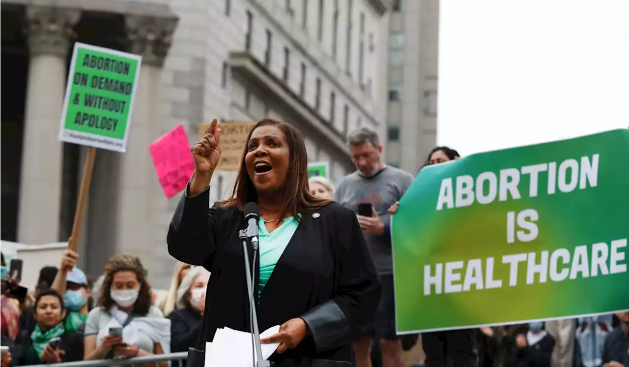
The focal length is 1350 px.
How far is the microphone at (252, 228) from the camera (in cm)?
558.0
